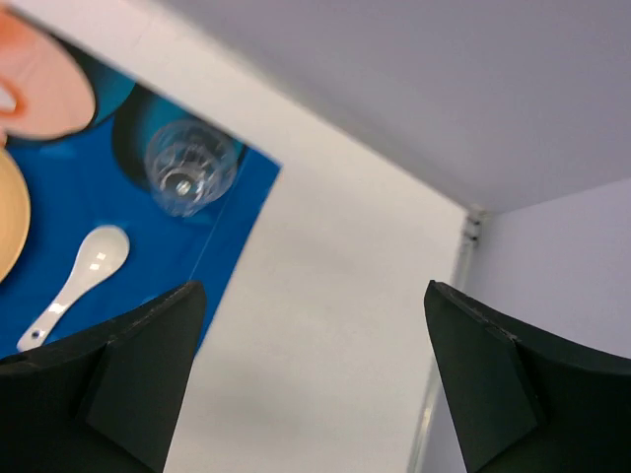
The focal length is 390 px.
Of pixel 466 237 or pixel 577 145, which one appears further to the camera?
pixel 466 237

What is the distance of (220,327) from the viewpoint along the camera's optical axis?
440mm

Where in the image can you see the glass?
(187, 168)

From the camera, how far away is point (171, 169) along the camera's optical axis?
0.451 meters

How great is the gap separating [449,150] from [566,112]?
151mm

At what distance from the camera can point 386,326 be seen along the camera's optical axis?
0.535 meters

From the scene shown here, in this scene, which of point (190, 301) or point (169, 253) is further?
point (169, 253)

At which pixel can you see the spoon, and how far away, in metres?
[79, 281], 0.388 metres

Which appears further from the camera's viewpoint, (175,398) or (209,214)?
(209,214)

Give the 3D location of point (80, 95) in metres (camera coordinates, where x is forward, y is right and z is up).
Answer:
(0.429, -0.259, 0.156)

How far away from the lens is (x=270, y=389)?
0.449m

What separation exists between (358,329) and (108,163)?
0.363 m

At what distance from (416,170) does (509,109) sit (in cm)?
17.7

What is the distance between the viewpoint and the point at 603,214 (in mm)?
490

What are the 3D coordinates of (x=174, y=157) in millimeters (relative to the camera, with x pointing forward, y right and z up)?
(456, -162, 92)

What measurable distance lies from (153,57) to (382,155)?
1.112 ft

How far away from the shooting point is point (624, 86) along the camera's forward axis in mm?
376

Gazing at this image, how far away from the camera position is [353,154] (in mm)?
574

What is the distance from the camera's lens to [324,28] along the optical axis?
0.432m
